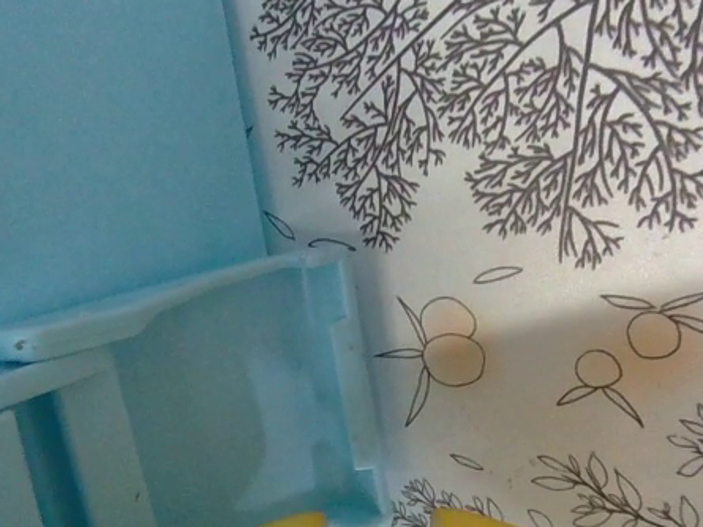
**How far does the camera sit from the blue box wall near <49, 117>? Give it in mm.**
The blue box wall near <49, 117> lies at roughly 84 millimetres from the camera.

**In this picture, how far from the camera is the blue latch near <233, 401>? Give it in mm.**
The camera sees the blue latch near <233, 401> at a depth of 97 millimetres.

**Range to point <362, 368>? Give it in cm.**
Point <362, 368> lies at roughly 10.6 centimetres from the camera.

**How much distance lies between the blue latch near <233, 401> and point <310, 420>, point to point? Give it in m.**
Measured in 3D, the distance from the blue latch near <233, 401> to point <310, 420> is 0.018 metres.

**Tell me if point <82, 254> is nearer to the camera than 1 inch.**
Nope.

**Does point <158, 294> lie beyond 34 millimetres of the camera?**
Yep.

